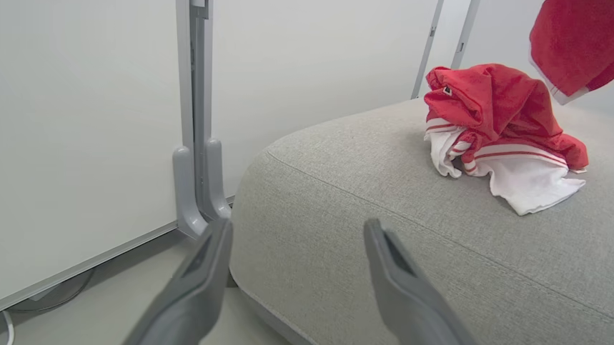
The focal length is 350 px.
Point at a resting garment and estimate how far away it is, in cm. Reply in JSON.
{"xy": [494, 114], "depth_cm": 38.1}
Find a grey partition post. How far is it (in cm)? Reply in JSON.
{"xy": [196, 101], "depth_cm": 66.9}
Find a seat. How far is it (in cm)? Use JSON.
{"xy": [494, 279], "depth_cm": 30.8}
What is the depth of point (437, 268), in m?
0.331
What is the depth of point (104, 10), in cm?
47.5
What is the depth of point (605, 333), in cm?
26.6
